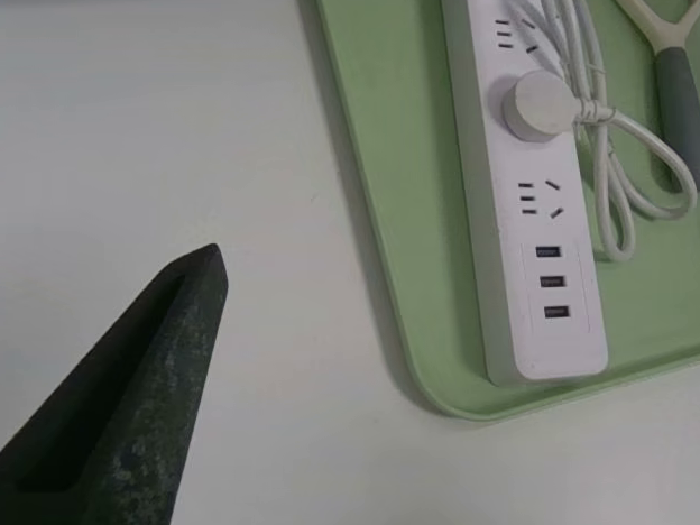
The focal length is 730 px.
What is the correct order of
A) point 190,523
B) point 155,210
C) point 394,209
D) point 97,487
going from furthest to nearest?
point 394,209 > point 155,210 > point 190,523 > point 97,487

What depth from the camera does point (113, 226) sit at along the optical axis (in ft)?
1.03

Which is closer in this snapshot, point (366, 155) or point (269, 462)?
point (269, 462)

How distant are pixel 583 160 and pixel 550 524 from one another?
18.5 centimetres

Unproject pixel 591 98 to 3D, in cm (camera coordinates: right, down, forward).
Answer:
(12.0, -8.1, 34.9)

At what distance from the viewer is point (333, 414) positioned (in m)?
0.31

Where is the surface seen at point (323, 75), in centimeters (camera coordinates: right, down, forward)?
(-1.1, -8.9, 35.5)

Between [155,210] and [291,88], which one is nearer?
[155,210]

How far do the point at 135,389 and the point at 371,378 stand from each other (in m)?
0.23

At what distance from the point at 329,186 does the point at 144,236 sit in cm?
8.4

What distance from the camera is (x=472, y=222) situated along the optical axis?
34.1cm

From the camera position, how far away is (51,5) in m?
0.33

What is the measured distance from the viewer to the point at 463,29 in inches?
13.75

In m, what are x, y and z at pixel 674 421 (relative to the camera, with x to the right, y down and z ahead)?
(0.167, 0.082, 0.352)

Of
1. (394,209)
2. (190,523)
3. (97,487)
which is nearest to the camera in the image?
(97,487)

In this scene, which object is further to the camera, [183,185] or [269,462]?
[183,185]

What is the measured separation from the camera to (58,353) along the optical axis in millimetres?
295

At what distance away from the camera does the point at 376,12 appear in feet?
1.21

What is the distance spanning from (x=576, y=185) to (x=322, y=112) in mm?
125

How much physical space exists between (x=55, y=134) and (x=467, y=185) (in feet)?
0.59

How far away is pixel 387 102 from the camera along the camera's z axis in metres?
0.36

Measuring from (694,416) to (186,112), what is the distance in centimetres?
29.1

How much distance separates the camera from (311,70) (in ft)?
1.16
